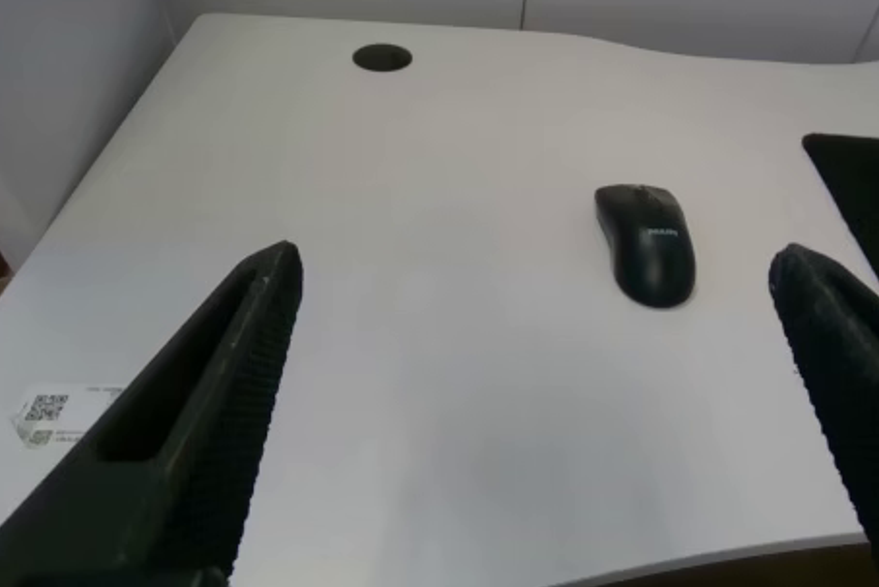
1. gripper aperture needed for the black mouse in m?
0.050 m.
